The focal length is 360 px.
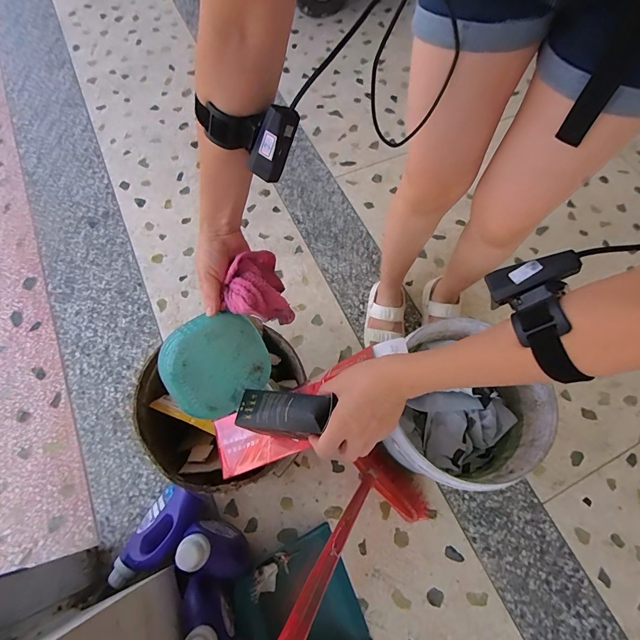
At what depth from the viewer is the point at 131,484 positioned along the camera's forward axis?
861 millimetres

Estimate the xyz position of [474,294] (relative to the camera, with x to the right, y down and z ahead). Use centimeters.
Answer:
(46.5, -7.6, 108.2)

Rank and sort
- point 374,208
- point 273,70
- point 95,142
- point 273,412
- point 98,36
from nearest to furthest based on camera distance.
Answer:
point 273,70, point 273,412, point 374,208, point 95,142, point 98,36

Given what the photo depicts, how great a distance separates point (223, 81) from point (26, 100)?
171.9 centimetres

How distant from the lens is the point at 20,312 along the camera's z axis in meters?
1.039

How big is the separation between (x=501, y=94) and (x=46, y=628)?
109.4 centimetres

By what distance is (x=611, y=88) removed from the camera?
15.85 inches

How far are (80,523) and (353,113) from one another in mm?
1541

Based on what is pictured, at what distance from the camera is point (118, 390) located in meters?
0.952

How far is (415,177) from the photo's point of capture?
0.596m

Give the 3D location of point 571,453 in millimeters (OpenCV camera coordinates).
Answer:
(628, 332, 896)

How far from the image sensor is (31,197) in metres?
1.222

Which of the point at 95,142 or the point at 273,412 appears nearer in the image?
the point at 273,412

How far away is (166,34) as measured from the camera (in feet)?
5.353

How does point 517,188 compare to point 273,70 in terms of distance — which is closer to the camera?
point 273,70

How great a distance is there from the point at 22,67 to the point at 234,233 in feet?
6.117

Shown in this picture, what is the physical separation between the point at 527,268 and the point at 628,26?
0.307 m

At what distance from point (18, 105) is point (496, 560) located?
2235mm

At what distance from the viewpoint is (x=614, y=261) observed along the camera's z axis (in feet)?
3.750

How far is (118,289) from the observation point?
42.51 inches

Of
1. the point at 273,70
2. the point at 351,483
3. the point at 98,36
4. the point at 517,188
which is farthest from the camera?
the point at 98,36

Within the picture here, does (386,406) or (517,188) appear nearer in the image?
(386,406)

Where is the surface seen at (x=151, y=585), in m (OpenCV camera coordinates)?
(-0.283, 0.445, 0.603)
